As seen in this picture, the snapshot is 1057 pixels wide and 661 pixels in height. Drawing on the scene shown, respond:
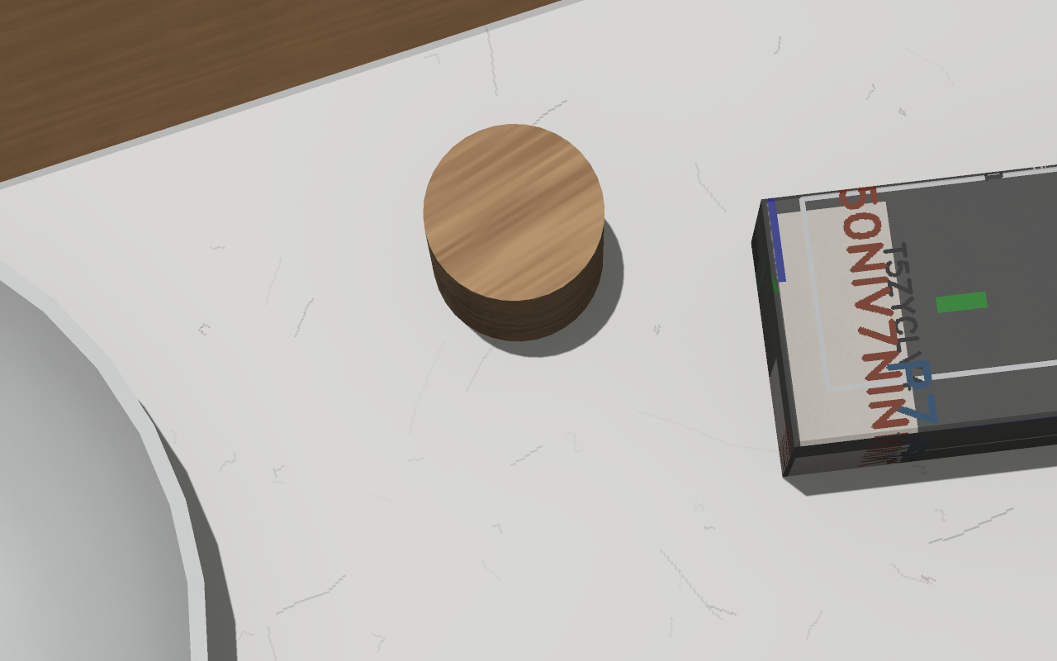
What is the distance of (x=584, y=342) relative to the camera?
62.1 cm

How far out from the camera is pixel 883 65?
63.0 cm

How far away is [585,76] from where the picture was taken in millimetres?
631

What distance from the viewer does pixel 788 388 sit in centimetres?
58.1

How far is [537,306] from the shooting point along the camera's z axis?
591mm

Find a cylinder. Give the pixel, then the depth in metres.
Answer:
[515, 231], 0.586 metres

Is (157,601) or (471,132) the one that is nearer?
(157,601)

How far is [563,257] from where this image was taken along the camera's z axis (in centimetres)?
58.5

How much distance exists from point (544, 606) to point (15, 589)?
99 mm

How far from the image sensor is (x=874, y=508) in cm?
61.4

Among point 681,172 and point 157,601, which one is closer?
point 157,601

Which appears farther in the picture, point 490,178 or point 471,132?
point 471,132

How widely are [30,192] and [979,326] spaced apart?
0.185 meters

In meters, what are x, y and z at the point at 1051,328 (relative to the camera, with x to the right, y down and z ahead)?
(0.094, 0.000, 0.582)

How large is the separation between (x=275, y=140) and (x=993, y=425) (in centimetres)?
15.1

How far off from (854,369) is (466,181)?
7.8cm

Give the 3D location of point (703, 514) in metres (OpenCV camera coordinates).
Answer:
(0.033, 0.035, 0.614)

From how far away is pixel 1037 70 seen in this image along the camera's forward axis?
63.0 centimetres
